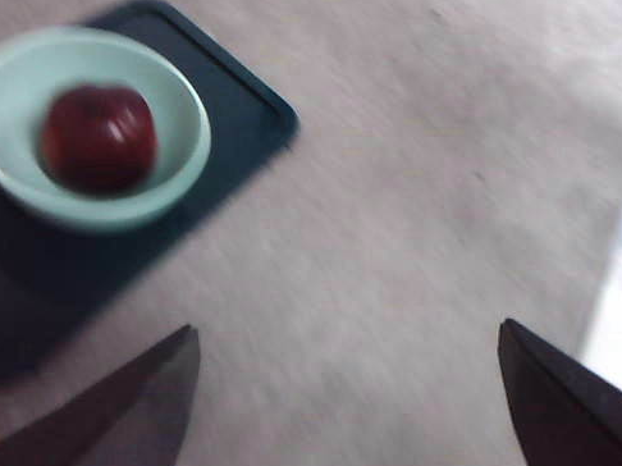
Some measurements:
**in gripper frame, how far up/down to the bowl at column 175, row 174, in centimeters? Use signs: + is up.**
-3.6

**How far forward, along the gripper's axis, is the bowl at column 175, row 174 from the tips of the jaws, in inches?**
8.8

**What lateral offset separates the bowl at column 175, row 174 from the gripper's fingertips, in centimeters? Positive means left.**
10.5

